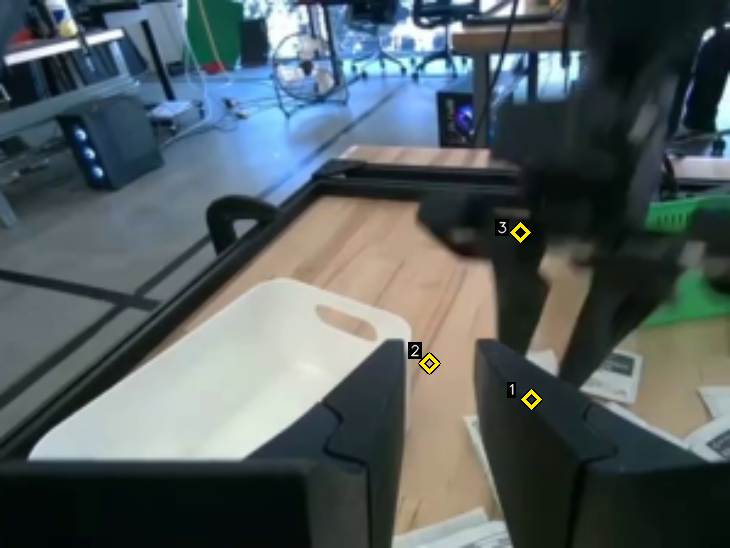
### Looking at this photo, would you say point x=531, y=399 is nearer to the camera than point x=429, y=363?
Yes.

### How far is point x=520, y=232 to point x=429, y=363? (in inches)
6.6 inches.

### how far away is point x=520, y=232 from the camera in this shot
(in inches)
10.8 inches.

